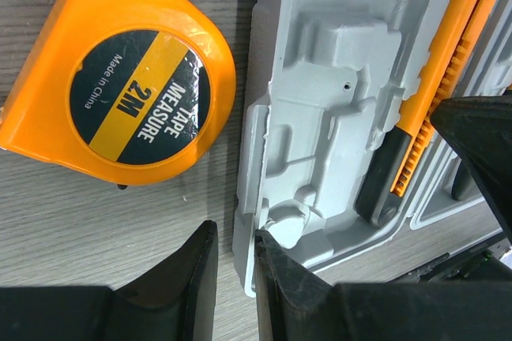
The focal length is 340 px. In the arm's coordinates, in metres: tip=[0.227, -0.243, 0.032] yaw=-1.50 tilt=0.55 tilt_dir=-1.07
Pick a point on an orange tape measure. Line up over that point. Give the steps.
Orange tape measure: at (116, 110)
Going straight down, the gripper lands at: (212, 204)
Offset right in the image ≈ -0.037 m
Offset up in the image ≈ 0.065 m
Image right, in the arm's axes = (cos(yaw), sin(yaw)) = (cos(-1.50), sin(-1.50)) = (0.071, -0.997)
Image up, in the arm's axes = (-sin(yaw), cos(yaw)) = (0.997, 0.071)
Move = offset right × image right + offset up × image up = -0.037 × (0.071, -0.997) + 0.065 × (0.997, 0.071) = (0.062, 0.042) m
New position = tip + move = (0.227, -0.243) + (0.062, 0.042) = (0.289, -0.201) m
Distance to move = √(0.062² + 0.042²) = 0.075 m
Lined up already (within 0.02 m)? 0.075 ≥ 0.02, so no
